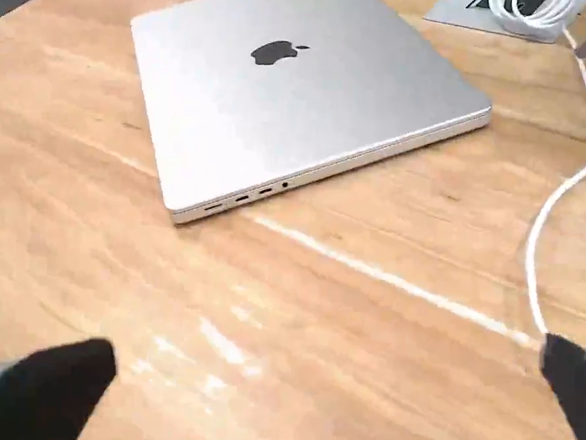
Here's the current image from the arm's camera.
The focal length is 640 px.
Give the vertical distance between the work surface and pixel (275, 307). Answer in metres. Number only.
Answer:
0.000
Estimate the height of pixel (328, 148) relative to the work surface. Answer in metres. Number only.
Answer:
0.017
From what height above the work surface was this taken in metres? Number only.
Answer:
0.261
